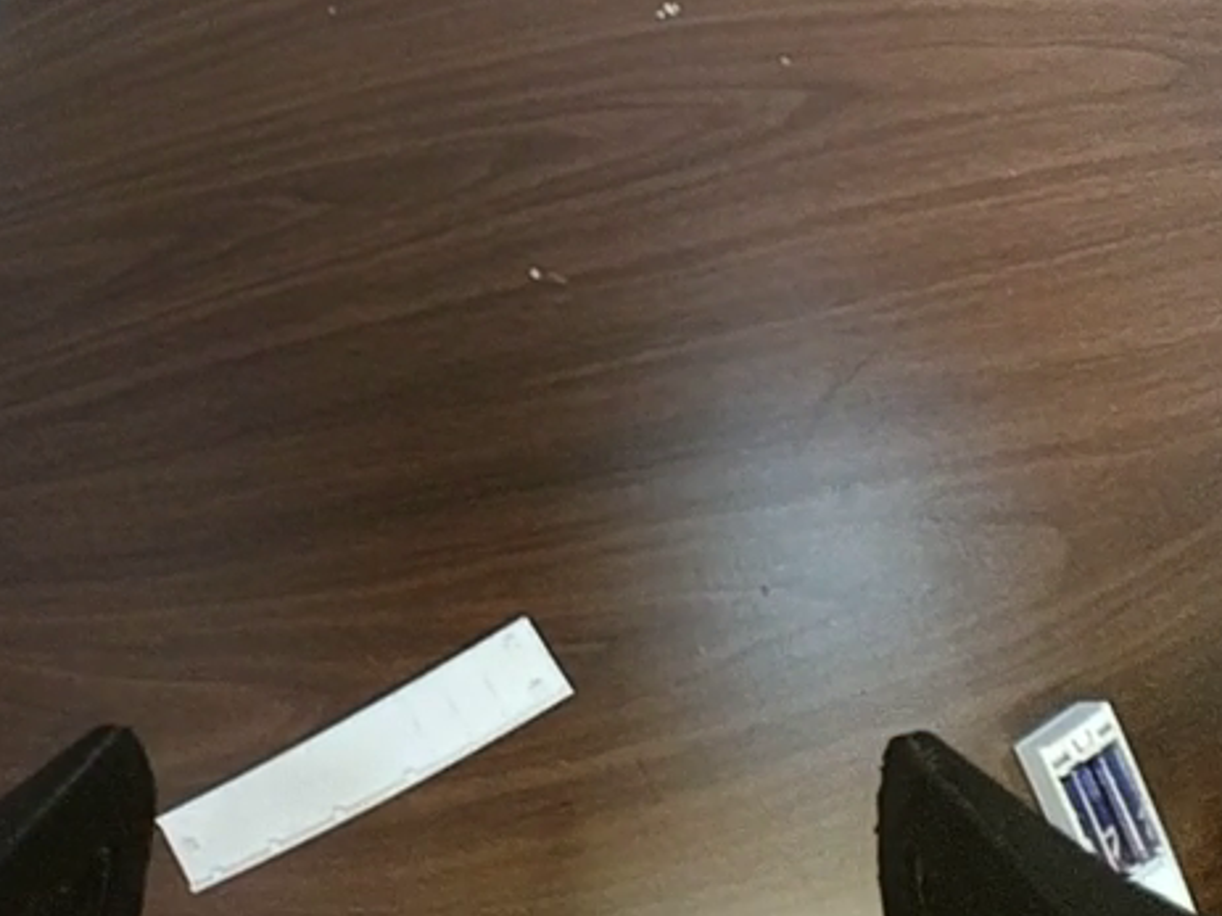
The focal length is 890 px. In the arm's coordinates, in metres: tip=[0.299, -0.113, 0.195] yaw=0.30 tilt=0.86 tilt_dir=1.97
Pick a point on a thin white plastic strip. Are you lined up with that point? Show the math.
Thin white plastic strip: pixel (508, 677)
Going straight down, the gripper lands at: (578, 741)
Gap right in the picture ≈ -0.022 m
Gap up in the picture ≈ 0.021 m
Picture right, in the arm's axes = (cos(yaw), sin(yaw)) = (cos(0.30), sin(0.30)) = (0.955, 0.296)
Picture up, in the arm's axes = (-sin(yaw), cos(yaw)) = (-0.296, 0.955)
Move = gap right × picture right + gap up × picture up = -0.022 × (0.955, 0.296) + 0.021 × (-0.296, 0.955) = (-0.027, 0.014) m
Target = tip + move = (0.299, -0.113) + (-0.027, 0.014) = (0.272, -0.099) m
Length of the move = √((-0.027)² + 0.014²) = 0.030 m
Lined up (within 0.02 m)? 0.030 ≥ 0.02, so no
